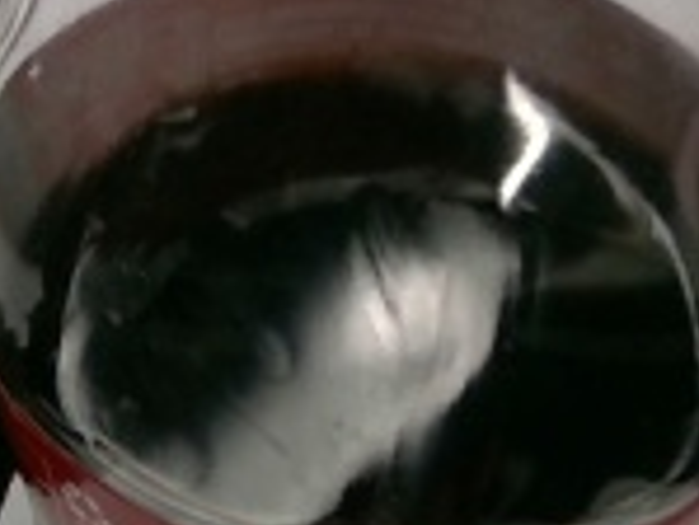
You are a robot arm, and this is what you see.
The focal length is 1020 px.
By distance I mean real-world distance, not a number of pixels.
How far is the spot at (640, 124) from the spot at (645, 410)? About 1.9 cm.
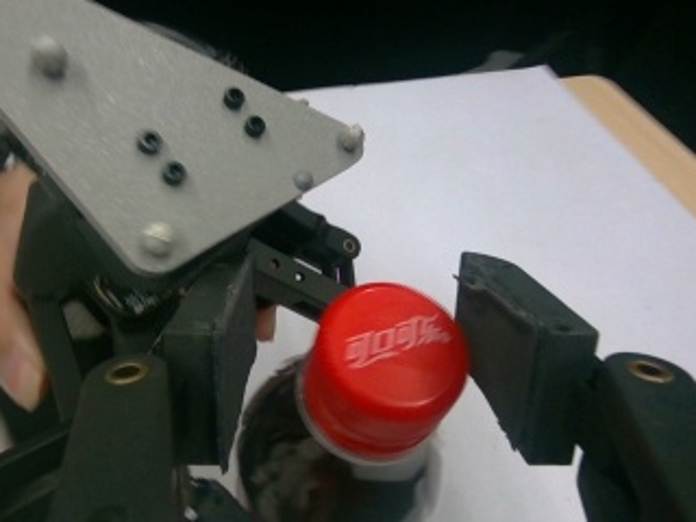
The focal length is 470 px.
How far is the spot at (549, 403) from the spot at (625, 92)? About 166.3 cm.
